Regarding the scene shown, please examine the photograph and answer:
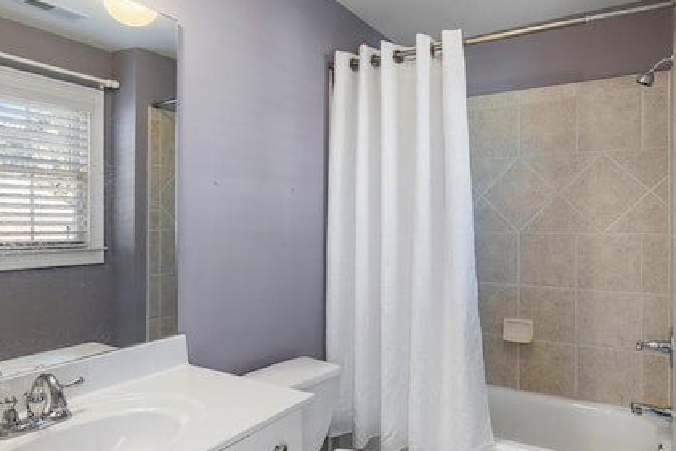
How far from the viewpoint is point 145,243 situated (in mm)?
1527

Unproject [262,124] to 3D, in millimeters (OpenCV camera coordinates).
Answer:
(-297, -410, 1886)

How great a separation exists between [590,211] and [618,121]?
18.6 inches

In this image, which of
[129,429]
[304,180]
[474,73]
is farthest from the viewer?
[474,73]

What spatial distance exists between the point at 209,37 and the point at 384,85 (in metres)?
0.75

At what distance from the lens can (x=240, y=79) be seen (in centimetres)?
179

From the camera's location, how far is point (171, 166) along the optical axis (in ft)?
5.15

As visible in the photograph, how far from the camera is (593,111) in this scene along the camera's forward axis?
2268 millimetres

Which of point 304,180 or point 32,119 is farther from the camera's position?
point 304,180

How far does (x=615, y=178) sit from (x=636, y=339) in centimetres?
81

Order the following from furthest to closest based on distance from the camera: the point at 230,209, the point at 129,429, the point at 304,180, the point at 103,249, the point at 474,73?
the point at 474,73 → the point at 304,180 → the point at 230,209 → the point at 103,249 → the point at 129,429

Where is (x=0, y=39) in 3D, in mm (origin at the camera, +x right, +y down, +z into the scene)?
(-845, -472, 1236)

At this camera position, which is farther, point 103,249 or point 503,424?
point 503,424

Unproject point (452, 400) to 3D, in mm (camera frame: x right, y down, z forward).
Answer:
(472, 715, 1855)

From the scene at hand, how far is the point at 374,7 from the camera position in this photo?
2.31 metres

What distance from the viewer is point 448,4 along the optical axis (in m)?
2.24

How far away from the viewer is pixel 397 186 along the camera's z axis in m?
2.04

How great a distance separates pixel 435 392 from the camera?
1.94 m

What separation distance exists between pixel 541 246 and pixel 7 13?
7.79 feet

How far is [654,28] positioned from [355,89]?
1.51 meters

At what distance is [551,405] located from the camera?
2354 millimetres

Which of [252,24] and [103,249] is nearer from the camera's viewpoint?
[103,249]

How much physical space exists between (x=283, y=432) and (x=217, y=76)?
4.01 ft
